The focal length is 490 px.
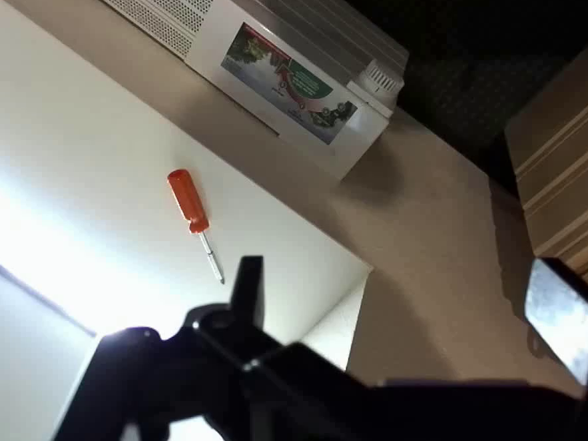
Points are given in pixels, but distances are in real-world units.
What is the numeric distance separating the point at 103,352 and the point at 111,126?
0.676 m

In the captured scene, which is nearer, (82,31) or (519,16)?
(82,31)

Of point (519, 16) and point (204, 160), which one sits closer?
point (204, 160)

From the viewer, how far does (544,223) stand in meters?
0.760

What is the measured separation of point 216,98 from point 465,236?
1.809 feet

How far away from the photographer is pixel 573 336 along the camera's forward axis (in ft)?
0.437

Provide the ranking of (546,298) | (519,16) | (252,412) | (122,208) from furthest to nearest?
(519,16) > (122,208) > (546,298) > (252,412)

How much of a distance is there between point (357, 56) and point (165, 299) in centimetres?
55.4

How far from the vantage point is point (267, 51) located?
0.763 metres

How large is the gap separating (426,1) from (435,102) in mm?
248

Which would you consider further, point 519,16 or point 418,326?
point 519,16

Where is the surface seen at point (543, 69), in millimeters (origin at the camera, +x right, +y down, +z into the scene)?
(598, -362, 1148)

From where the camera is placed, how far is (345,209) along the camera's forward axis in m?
0.812

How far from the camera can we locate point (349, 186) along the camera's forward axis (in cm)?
86.4

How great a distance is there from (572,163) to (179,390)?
0.850 m

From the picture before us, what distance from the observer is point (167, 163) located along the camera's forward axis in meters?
0.726

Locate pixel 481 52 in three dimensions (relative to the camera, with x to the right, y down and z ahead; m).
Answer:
(0.457, -0.408, 1.172)

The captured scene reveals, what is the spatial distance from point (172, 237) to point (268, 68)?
12.25 inches

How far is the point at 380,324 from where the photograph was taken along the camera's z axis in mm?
682

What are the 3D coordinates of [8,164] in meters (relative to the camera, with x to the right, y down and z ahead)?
(-0.468, -0.092, 0.819)

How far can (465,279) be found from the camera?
868 millimetres

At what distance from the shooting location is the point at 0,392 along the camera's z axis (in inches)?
32.39

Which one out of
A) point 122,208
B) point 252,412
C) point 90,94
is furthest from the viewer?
point 122,208
